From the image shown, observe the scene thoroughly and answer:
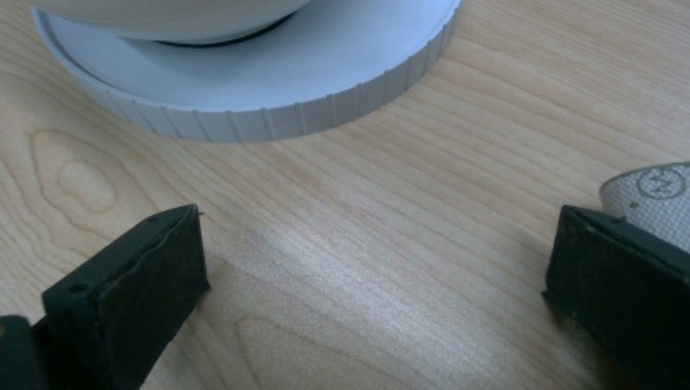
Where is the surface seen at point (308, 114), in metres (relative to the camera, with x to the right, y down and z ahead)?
(-0.011, -0.025, 0.110)

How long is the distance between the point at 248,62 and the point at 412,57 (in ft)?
0.179

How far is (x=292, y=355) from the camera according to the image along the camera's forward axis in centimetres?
8.7

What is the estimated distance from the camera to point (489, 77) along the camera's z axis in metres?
0.129

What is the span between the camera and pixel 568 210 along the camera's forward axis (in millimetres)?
77

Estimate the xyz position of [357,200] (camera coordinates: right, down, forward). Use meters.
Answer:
(0.004, 0.002, 0.107)

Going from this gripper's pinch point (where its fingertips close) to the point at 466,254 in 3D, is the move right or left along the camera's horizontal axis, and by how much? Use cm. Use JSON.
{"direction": "right", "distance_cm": 2.5}

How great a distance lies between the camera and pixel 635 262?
0.062m

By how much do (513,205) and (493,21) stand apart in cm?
8.3

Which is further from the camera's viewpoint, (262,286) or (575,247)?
(262,286)

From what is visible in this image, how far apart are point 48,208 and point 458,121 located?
0.132m

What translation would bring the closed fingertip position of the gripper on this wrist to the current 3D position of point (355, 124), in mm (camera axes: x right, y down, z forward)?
(-5, -30, 7)

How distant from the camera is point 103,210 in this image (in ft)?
0.348

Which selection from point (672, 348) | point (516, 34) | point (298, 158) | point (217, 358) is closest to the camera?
point (672, 348)

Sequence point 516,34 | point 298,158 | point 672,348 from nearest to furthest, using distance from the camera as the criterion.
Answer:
point 672,348
point 298,158
point 516,34

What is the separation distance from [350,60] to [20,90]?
0.121 metres

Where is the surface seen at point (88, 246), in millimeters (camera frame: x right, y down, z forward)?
(-73, 15, 101)

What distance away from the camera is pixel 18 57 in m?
0.135

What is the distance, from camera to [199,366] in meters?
0.086

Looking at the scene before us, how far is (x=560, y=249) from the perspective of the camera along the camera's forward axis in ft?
0.259

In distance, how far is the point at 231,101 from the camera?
0.110m

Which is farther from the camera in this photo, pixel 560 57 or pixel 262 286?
pixel 560 57

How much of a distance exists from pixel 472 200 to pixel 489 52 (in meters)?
0.065

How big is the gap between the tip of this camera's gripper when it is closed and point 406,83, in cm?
4.8

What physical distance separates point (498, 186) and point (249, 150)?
80 millimetres

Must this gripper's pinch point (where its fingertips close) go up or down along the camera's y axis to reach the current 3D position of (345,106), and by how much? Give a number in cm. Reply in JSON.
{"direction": "up", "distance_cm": 3.5}

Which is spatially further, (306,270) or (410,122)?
(410,122)
